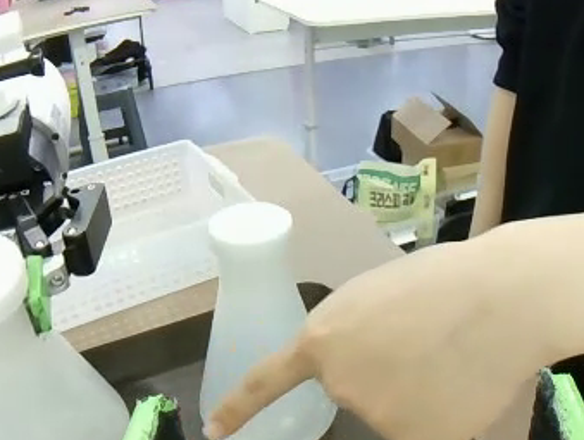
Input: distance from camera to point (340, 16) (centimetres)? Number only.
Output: 181
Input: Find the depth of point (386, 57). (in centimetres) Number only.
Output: 451
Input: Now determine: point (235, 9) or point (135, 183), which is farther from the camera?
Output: point (235, 9)
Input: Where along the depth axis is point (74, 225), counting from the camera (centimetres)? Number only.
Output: 33
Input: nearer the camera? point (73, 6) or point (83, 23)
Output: point (83, 23)
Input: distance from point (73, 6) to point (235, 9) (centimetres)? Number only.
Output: 364
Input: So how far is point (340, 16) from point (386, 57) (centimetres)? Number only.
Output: 282
